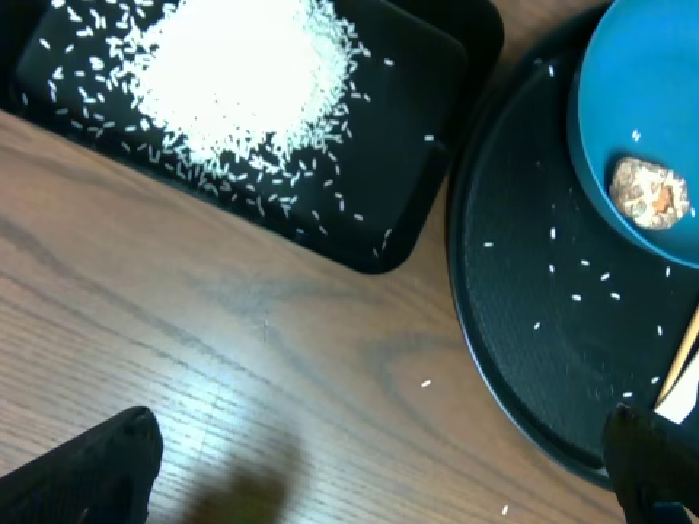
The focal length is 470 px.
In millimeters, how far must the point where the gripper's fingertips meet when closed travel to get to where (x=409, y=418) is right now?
236

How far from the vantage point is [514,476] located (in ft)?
1.057

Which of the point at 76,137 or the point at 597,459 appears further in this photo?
the point at 597,459

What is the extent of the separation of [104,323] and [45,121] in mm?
128

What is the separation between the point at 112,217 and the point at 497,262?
0.819 feet

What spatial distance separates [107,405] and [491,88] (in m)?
0.324

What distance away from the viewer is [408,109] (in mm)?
317

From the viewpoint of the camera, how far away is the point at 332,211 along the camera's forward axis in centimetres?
31.1

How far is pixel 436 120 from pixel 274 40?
0.118 meters

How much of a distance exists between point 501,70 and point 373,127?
0.329 feet

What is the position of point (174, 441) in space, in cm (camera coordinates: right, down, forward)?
(-11.0, 11.3, 30.5)

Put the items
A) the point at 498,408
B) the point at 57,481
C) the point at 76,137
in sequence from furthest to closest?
the point at 498,408
the point at 76,137
the point at 57,481

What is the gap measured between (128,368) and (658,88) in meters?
0.412

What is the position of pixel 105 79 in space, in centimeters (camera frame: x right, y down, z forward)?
(-14.9, -11.3, 30.1)

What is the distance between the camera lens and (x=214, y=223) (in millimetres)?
307

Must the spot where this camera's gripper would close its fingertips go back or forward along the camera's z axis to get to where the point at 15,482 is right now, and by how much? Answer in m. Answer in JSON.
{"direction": "back", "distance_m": 0.029}

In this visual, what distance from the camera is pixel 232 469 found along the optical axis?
0.308 meters

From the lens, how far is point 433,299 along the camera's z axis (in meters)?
0.319

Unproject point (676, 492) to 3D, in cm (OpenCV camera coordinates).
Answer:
(5.2, 3.7, 7.0)

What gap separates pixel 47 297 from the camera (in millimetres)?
300

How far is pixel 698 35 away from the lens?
32.2 centimetres

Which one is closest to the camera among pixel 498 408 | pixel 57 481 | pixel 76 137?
pixel 57 481

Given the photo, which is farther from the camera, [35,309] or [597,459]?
[597,459]

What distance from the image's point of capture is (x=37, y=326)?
29.9cm

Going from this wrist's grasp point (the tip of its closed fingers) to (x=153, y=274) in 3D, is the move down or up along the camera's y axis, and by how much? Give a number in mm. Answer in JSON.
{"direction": "up", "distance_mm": 26}

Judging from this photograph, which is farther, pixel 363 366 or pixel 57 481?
pixel 363 366

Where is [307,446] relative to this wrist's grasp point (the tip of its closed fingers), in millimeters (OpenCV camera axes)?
(-33, 87, 216)
